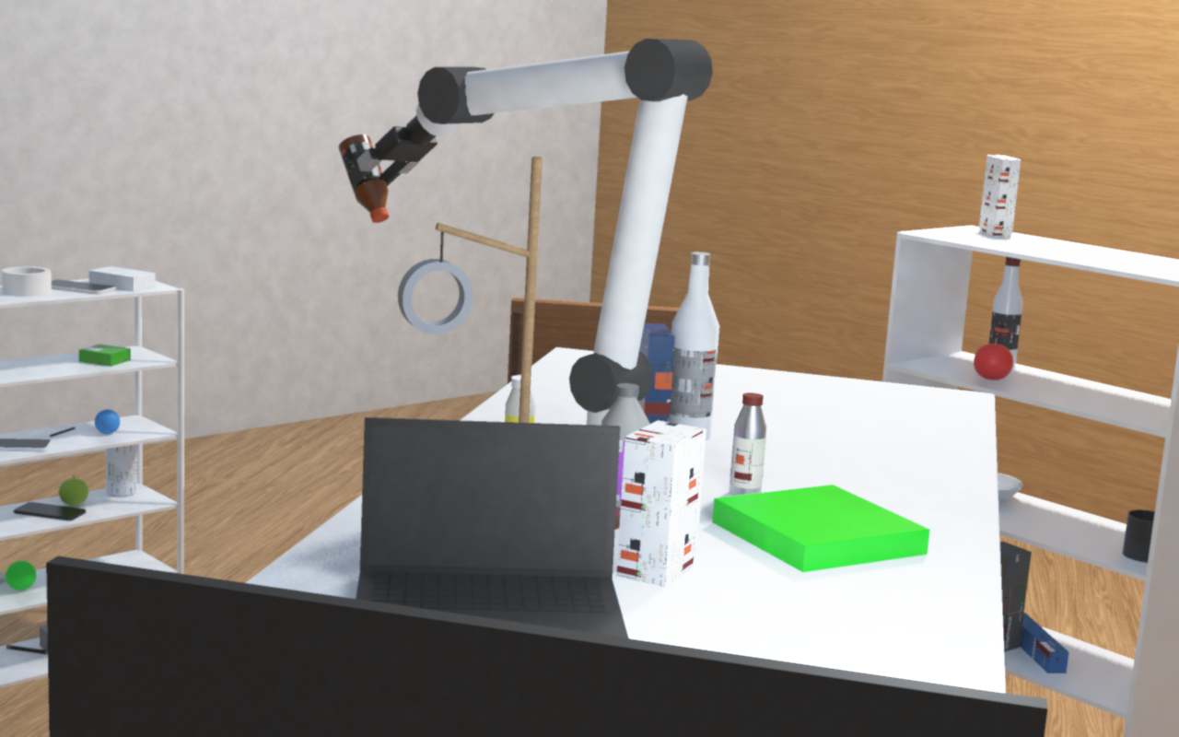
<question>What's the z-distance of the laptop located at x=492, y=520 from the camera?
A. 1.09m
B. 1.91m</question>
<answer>B</answer>
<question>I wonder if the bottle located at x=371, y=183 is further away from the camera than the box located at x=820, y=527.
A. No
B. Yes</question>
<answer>B</answer>
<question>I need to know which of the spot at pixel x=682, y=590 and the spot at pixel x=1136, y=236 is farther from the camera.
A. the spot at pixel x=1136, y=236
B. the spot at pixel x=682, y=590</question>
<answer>A</answer>
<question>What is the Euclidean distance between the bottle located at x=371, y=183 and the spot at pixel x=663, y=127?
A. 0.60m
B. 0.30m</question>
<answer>A</answer>
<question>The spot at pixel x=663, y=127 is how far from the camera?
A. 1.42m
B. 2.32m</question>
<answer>B</answer>
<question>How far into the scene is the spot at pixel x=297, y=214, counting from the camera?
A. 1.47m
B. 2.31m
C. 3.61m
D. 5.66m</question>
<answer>D</answer>
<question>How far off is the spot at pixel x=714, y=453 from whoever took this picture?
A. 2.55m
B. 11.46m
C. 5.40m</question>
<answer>A</answer>
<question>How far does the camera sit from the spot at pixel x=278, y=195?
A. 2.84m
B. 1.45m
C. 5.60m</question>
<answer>C</answer>
